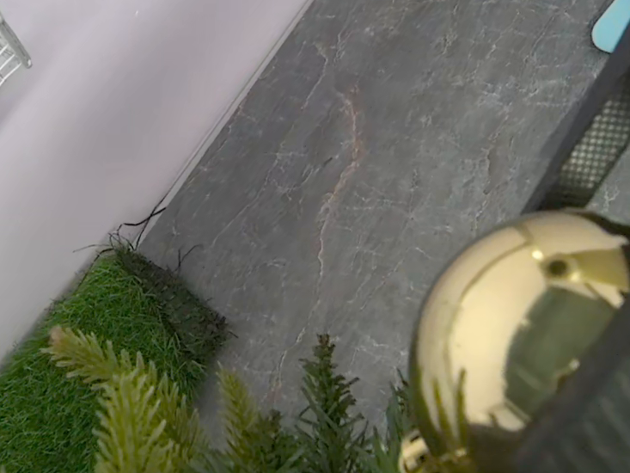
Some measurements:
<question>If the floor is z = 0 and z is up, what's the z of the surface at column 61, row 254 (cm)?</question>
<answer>5.1 cm</answer>
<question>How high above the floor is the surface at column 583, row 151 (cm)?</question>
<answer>31.9 cm</answer>
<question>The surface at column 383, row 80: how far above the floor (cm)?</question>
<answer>0.0 cm</answer>
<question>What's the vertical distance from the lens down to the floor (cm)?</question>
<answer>43.3 cm</answer>
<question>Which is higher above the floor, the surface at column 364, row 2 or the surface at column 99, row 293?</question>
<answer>the surface at column 99, row 293</answer>
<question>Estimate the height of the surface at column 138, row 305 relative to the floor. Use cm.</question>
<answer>4.8 cm</answer>
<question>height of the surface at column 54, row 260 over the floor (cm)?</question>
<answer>5.1 cm</answer>
